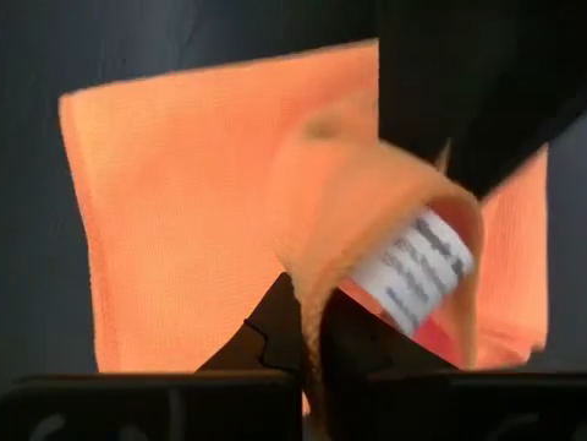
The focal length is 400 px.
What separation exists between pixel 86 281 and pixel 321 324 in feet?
0.380

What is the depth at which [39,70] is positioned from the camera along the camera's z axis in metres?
0.162

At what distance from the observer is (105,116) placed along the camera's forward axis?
0.522ft

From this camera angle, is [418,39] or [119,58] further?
[119,58]

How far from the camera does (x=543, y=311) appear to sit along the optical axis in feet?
0.578

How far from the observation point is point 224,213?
16.0 centimetres

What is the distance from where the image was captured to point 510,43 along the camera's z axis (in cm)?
9.6

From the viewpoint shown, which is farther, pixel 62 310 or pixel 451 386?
pixel 62 310

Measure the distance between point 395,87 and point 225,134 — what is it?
77mm

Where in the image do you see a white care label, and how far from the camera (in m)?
(409,270), 0.090 m

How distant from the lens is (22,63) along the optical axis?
161 millimetres

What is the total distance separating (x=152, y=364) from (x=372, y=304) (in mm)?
107

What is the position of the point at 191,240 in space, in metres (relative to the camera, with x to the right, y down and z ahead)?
(-0.042, 0.008, 0.158)

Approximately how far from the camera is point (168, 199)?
0.158 meters

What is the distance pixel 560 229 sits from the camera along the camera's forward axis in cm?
18.4

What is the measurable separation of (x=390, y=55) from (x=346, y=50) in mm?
69

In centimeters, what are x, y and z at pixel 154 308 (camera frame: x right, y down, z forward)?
(-5.6, 3.5, 15.5)

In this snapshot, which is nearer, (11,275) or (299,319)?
(299,319)
